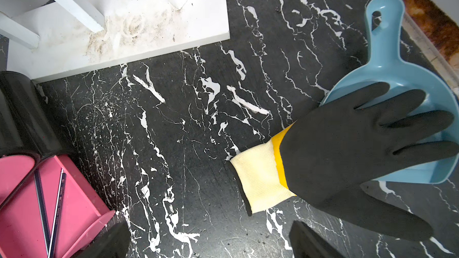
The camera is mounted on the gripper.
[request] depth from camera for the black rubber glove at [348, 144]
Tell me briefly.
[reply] The black rubber glove sits about 19.9 cm away.
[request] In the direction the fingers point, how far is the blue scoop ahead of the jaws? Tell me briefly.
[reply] The blue scoop: 14.7 cm.
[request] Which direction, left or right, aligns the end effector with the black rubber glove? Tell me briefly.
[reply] I'm going with right.
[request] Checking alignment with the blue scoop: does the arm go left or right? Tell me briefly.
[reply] Right, I think.
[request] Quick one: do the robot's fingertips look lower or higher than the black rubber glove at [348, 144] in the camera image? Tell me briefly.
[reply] The robot's fingertips are lower in the camera image.
